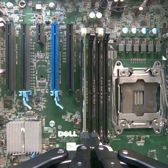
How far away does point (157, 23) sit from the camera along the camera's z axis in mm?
200

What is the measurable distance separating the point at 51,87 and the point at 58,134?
2.62 inches

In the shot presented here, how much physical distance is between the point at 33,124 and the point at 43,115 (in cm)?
1.7

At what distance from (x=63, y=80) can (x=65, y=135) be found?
7.8 cm

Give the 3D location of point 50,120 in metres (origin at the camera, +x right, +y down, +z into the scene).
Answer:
(-0.047, 0.051, 0.193)

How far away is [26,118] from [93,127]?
0.095 meters

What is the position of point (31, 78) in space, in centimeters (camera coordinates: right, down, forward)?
(-7.5, -0.8, 19.3)

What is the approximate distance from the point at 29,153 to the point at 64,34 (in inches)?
6.82

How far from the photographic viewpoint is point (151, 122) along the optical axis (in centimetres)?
19.4

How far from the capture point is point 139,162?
0.082 metres

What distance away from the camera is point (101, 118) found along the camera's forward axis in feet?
0.632

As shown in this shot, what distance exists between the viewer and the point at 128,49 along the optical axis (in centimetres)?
19.4

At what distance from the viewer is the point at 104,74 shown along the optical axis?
195mm

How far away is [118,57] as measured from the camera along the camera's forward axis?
0.197 metres

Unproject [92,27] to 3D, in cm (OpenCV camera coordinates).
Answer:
(1.2, -8.0, 19.7)

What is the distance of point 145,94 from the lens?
0.196 m

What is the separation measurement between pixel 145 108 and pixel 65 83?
0.119m

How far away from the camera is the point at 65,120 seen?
7.64 inches
